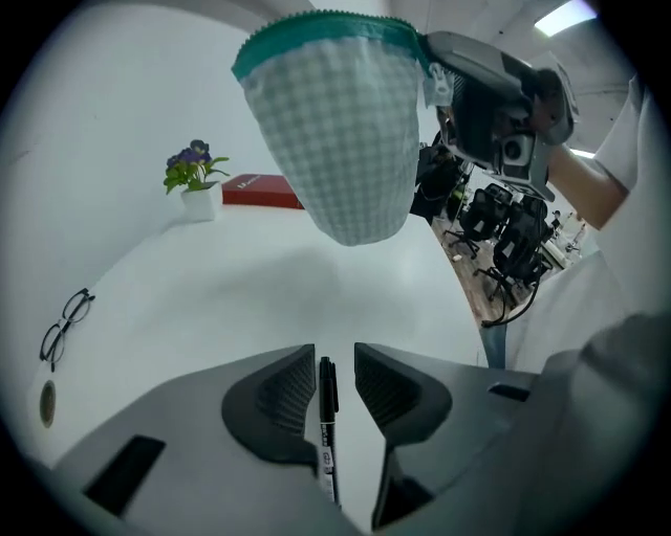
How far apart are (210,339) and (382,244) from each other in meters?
0.29

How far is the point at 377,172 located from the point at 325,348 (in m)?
0.16

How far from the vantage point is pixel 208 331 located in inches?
5.00

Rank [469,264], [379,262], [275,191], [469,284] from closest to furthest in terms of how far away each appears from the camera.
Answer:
[379,262]
[275,191]
[469,284]
[469,264]

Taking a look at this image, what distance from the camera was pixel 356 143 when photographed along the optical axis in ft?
0.29

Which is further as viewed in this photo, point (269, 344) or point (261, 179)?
point (261, 179)

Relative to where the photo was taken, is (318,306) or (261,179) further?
(261,179)

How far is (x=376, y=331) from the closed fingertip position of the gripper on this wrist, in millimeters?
64

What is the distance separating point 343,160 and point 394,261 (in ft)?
0.64

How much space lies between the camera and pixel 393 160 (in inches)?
3.92

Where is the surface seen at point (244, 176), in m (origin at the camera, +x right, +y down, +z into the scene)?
(-0.269, -0.277, 0.401)

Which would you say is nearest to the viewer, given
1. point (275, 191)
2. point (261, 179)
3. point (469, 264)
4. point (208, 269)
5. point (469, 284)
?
point (208, 269)

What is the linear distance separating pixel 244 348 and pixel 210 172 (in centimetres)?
33.4

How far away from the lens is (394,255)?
26.6cm

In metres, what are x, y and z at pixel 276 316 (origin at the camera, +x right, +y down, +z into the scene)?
(-0.060, 0.050, 0.155)

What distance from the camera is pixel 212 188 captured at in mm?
235

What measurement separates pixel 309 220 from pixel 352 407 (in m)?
0.30

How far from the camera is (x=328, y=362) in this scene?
121mm

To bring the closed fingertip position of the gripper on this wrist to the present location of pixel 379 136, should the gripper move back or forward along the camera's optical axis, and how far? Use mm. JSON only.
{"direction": "back", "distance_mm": 26}

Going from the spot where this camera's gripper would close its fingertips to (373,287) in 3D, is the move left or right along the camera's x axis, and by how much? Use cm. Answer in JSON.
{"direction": "right", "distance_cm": 4.4}

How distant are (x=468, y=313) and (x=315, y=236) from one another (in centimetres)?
27.9

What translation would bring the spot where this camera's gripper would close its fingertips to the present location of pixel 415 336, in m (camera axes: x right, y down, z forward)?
(0.084, 0.024, 0.050)

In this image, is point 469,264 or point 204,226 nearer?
point 204,226

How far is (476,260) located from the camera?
199.7cm

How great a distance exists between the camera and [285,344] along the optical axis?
0.14 meters

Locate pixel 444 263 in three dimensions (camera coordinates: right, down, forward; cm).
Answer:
(21.7, -1.0, 27.8)

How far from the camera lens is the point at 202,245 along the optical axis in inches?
8.36
